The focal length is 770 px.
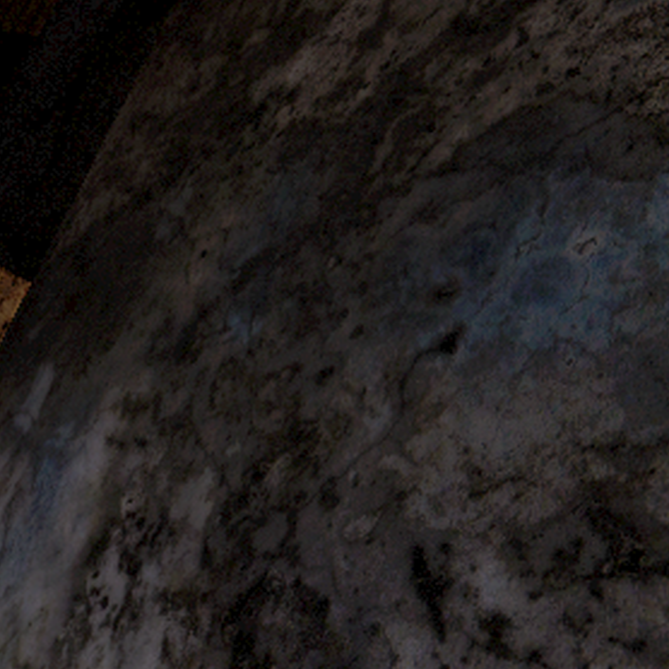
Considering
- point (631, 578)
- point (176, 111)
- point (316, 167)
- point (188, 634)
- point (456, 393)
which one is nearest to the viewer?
point (631, 578)

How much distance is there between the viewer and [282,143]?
3.21 metres

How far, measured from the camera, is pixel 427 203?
2.37m

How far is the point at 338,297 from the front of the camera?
246cm

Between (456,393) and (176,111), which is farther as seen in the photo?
(176,111)

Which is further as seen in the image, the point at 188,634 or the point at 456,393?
the point at 188,634

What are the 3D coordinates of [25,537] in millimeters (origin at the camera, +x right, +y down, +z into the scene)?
(-1352, 877, 3228)

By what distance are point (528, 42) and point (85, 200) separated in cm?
328

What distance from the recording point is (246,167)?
335cm

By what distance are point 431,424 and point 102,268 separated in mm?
2627

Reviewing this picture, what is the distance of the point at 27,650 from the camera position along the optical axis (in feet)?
9.18

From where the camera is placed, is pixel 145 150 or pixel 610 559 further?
pixel 145 150

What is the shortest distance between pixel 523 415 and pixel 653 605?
47 cm

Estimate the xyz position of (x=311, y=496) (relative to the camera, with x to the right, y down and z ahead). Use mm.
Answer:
(-77, 438, 2140)

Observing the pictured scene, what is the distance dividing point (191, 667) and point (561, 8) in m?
2.18

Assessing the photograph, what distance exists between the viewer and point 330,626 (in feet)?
6.22

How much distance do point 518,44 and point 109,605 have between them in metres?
2.24

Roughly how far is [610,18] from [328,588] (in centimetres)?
169

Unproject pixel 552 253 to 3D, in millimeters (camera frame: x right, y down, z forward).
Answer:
(511, -201, 1952)

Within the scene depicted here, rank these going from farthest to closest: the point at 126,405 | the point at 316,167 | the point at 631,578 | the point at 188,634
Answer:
the point at 126,405 > the point at 316,167 > the point at 188,634 > the point at 631,578

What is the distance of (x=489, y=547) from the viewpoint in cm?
171

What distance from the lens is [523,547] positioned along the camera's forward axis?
166cm

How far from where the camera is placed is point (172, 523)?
253 centimetres
